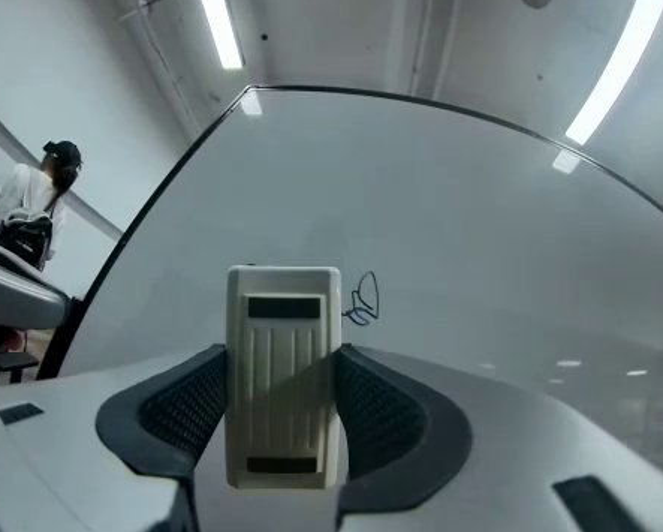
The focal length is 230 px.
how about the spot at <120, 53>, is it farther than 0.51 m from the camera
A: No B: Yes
B
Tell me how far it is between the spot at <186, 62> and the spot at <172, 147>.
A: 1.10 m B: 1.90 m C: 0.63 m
A
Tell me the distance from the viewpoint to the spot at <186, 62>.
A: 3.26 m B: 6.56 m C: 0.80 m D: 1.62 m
D
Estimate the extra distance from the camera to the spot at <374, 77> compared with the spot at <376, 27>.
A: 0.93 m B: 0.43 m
B
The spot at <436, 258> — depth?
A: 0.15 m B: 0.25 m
B
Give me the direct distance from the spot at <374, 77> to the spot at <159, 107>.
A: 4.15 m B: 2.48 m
B
